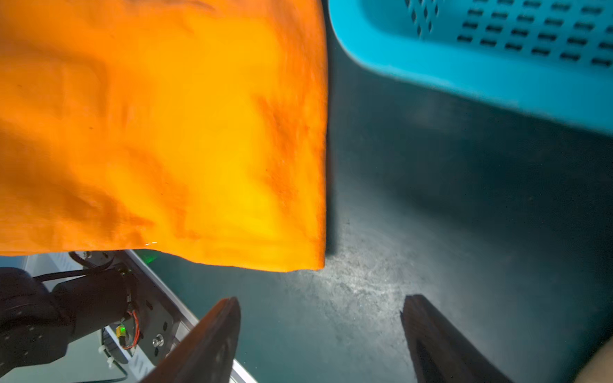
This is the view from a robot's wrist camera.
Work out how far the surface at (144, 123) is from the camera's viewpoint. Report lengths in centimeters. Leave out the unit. 22.1
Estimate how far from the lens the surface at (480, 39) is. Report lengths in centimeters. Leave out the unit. 16.2
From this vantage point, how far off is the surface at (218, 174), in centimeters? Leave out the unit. 20.7
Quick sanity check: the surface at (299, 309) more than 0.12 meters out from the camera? Yes.
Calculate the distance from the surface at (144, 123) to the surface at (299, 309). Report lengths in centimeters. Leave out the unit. 21.6
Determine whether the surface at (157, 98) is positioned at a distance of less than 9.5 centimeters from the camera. No.
